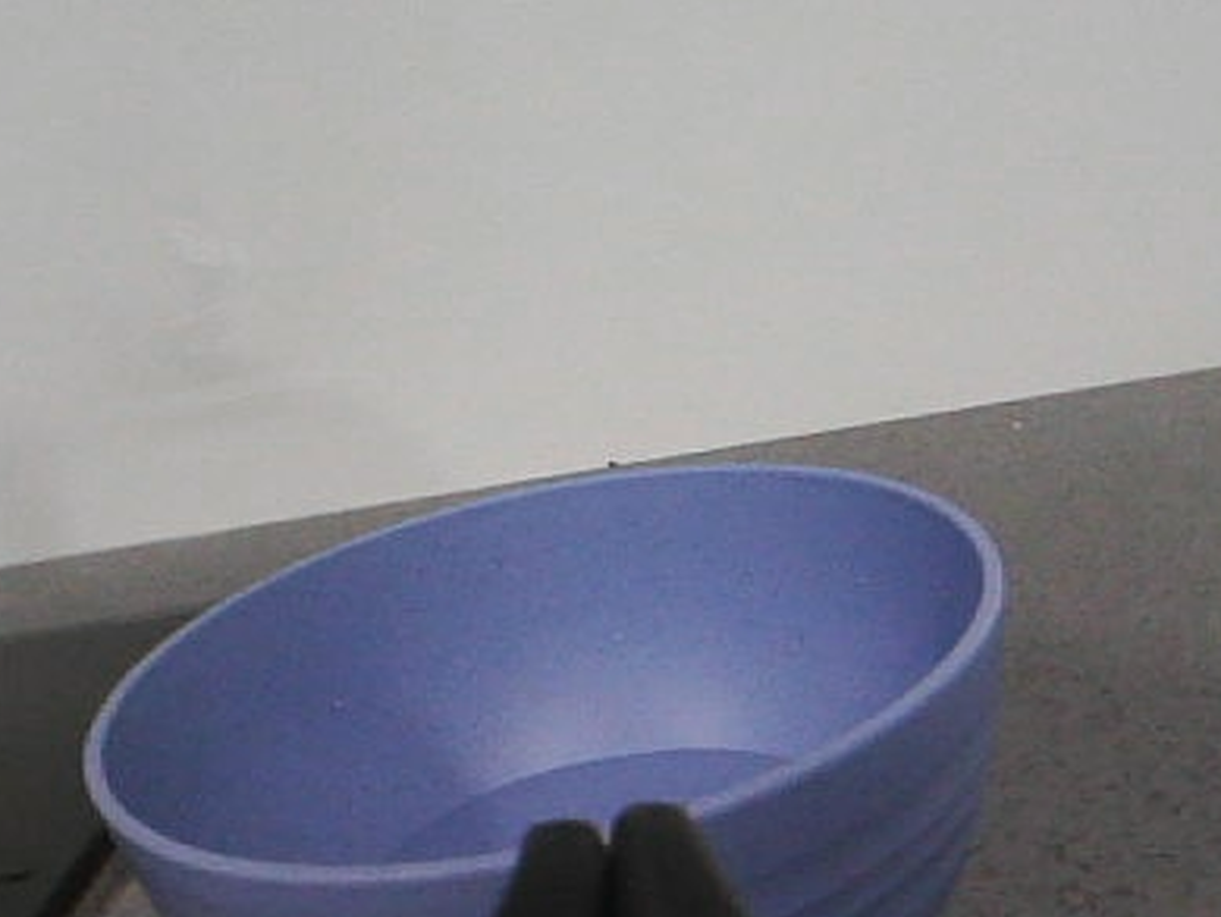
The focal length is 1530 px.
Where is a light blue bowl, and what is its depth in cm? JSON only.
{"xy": [751, 645], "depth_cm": 31.0}
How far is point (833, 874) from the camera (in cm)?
20.4
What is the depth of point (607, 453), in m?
0.597
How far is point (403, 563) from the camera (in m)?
0.321
